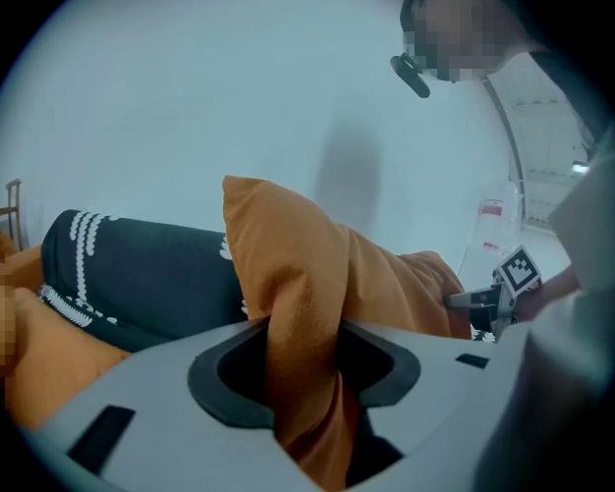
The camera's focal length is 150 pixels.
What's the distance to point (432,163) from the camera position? 18.5 in from the camera.
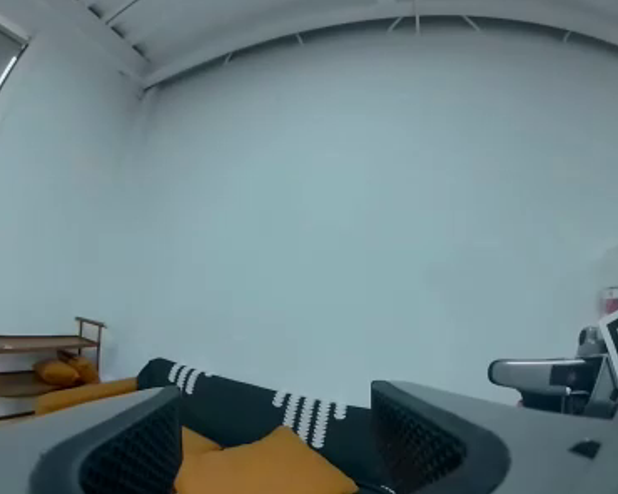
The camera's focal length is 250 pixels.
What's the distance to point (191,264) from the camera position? 49.5 in from the camera.
